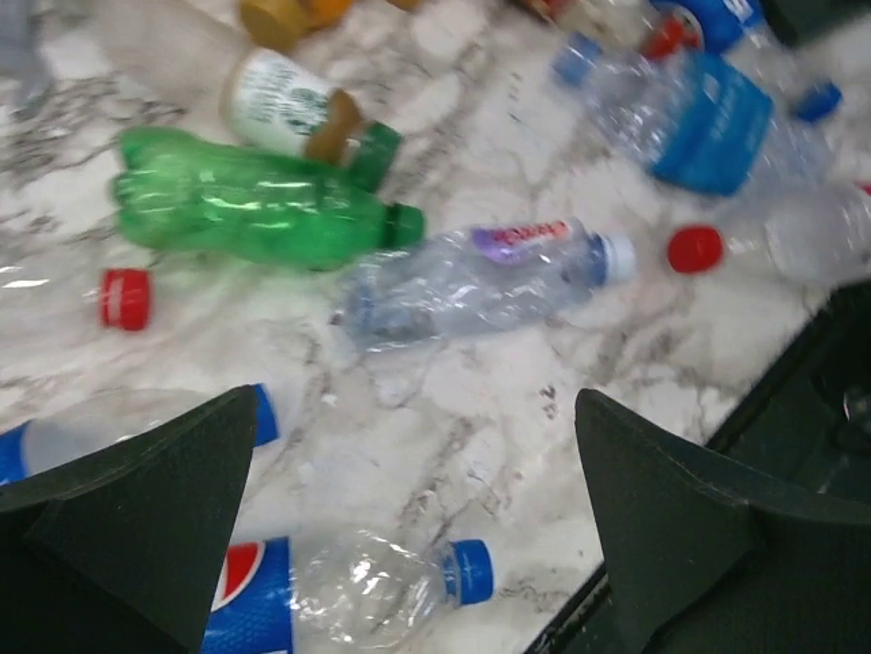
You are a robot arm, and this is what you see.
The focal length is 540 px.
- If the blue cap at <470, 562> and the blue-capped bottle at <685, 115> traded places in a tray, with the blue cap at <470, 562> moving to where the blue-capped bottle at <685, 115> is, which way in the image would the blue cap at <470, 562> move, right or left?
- Right.
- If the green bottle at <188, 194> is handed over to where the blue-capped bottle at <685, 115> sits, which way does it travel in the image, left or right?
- Right.
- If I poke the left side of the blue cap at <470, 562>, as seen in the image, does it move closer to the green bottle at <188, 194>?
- No.
